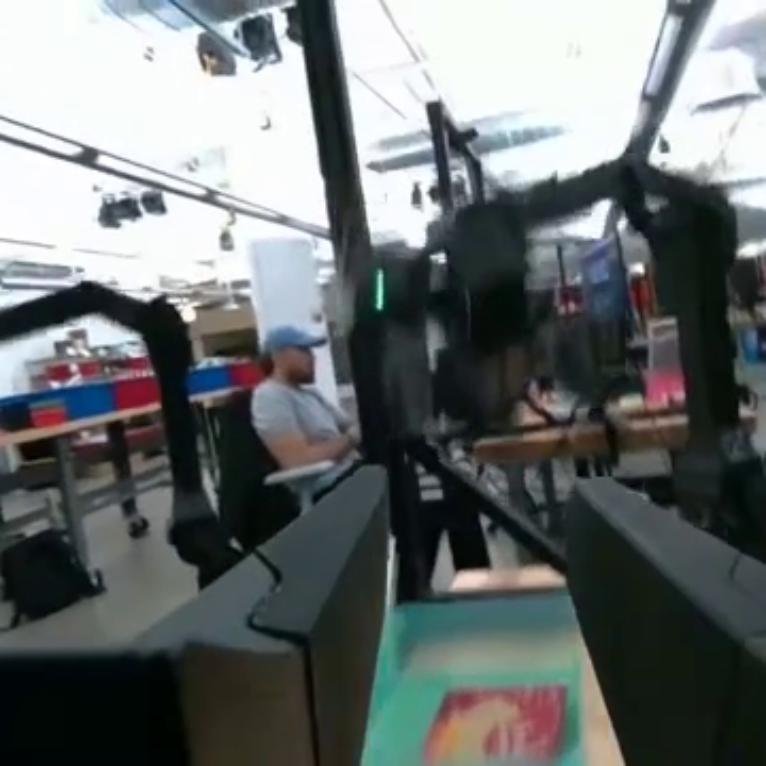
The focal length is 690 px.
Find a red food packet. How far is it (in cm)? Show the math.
Location: (498, 724)
Opposite edges: (432, 727), (561, 723)
Size in pixels = sqrt((561 - 432)^2 + (727 - 723)^2) = 129 px
Actual size: about 10.4 cm
Depth = focal length * actual size / size in pixels = 690 * 10.4 / 129 = 55.6 cm
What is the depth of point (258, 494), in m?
2.538
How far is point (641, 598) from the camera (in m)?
0.076
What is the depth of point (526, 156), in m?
4.942
